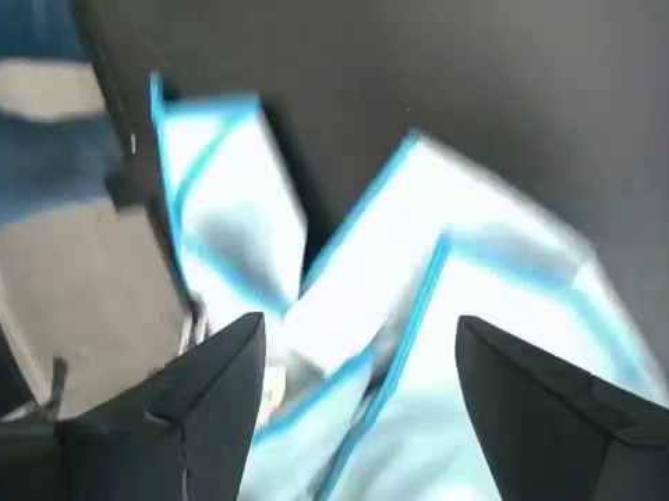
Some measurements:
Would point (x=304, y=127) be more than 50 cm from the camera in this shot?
No
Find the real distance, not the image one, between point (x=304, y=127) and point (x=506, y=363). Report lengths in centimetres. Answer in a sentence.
They're about 16.9 cm apart.
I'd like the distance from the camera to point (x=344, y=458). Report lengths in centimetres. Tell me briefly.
21.0 cm from the camera.
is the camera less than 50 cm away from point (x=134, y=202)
Yes
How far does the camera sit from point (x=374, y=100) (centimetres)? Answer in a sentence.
The depth is 21.0 cm.
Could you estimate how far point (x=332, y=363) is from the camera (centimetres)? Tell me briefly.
About 19.9 cm.
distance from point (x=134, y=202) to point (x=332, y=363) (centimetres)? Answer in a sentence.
I'd say 15.9 cm.
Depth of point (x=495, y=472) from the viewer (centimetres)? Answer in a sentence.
I'd say 8.8 cm.
